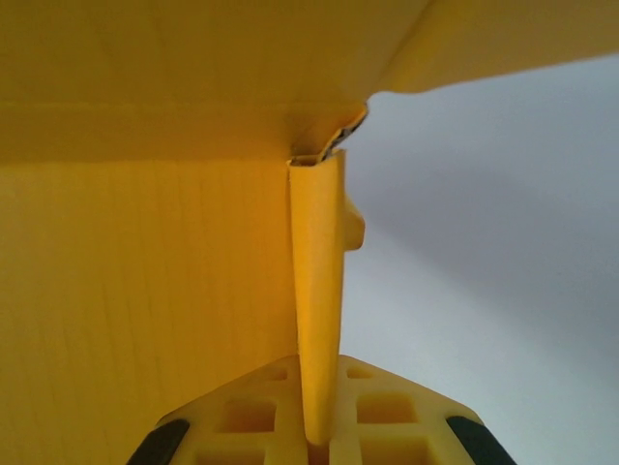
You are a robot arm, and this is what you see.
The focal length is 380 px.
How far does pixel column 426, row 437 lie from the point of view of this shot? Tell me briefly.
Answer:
Seen from the camera, pixel column 426, row 437 lies at a depth of 5.9 centimeters.
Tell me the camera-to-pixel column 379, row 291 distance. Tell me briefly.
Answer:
The distance between the lens and pixel column 379, row 291 is 32.2 centimeters.
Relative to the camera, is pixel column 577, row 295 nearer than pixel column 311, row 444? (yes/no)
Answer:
No.
